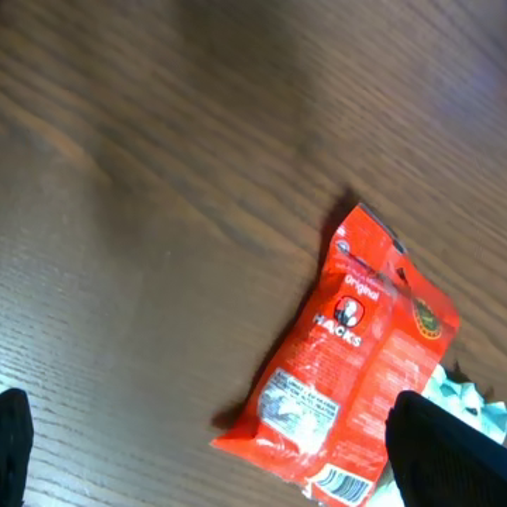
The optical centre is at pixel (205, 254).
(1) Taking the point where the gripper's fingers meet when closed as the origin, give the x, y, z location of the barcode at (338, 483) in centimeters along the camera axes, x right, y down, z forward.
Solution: (7.9, 10.2, 17.4)
